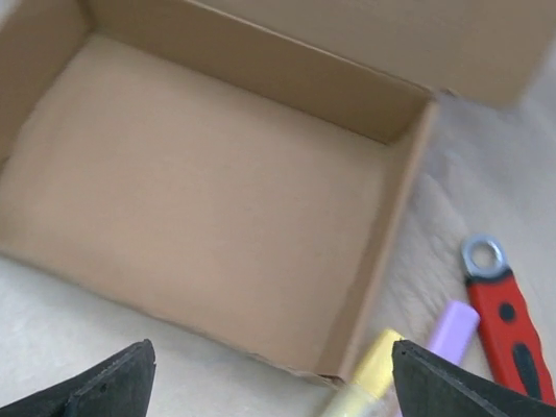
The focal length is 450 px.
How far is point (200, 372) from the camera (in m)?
0.284
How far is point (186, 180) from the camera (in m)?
0.313
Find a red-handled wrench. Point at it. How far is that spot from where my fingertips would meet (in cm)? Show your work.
Where the fingertips would meet: pixel (274, 336), depth ≈ 14.8 cm
Red-handled wrench: pixel (509, 336), depth ≈ 29.4 cm
Forward = object depth − fingertip depth = 29.4 − 14.8 = 14.6 cm
Right of the fingertips ≈ 15.2 cm
Down from the fingertips ≈ 2.6 cm
Total distance = √(forward² + right² + down²) = √(14.6² + 15.2² + 2.6²) = 21.2 cm
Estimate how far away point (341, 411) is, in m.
0.273
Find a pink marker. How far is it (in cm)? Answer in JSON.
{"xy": [457, 323], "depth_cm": 29.0}
